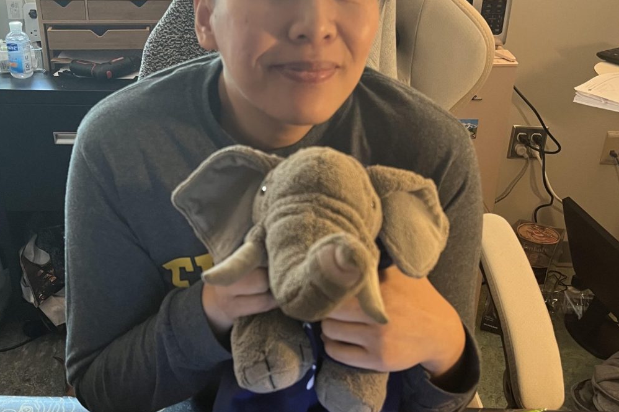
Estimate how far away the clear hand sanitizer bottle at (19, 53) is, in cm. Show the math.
Endpoints: (15, 21), (22, 79)
Real size ≈ 13.9 cm
Size in the image = √((22 - 15)² + (79 - 21)²) = 58 px
Focal length ≈ 630 px
Depth = focal length · real size / size in the image = 630 · 13.9 / 58 = 151.0 cm
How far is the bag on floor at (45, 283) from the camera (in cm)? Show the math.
Endpoints: (54, 227), (57, 328)
Real size ≈ 27.1 cm
Size in the image = √((57 - 54)² + (328 - 227)²) = 101 px
Depth = focal length · real size / size in the image = 630 · 27.1 / 101 = 169.0 cm
